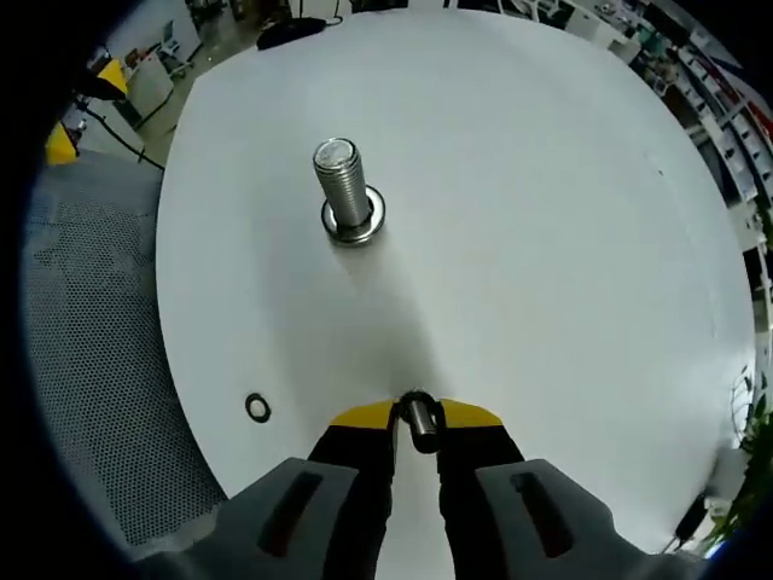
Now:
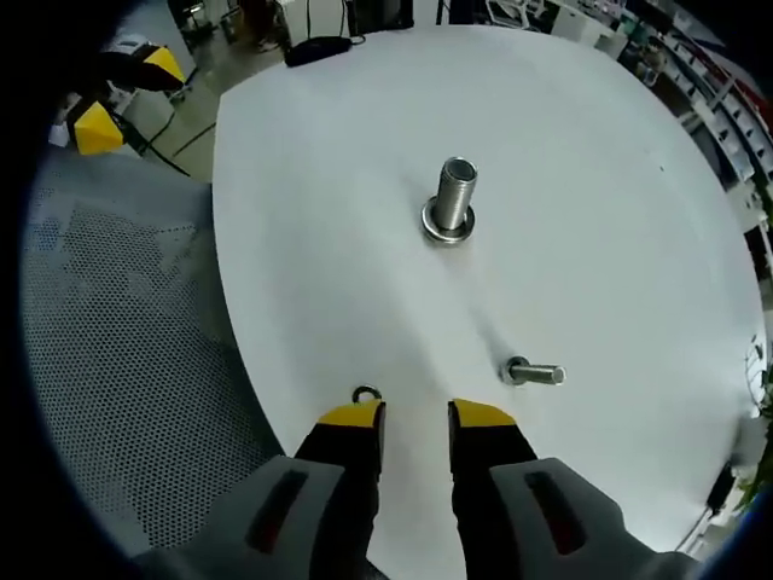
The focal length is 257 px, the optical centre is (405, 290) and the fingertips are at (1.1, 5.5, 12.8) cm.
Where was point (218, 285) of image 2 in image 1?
[153, 280]
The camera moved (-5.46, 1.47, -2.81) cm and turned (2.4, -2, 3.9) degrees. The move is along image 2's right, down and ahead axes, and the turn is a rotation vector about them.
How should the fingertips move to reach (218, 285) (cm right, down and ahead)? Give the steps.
In image 1: (153, 280)
Lens distortion: too large to triangulate
Depth ≈ 18.4 cm
Right of the camera ≈ -16.7 cm
Down from the camera ≈ -0.4 cm
From the fingertips = (right, down, depth) - fingertips = (-16.7, -0.4, 18.4) - (1.1, 5.5, 12.8) = (-17.8, -5.9, 5.6) cm
Would closing now pinch that exact spot? no
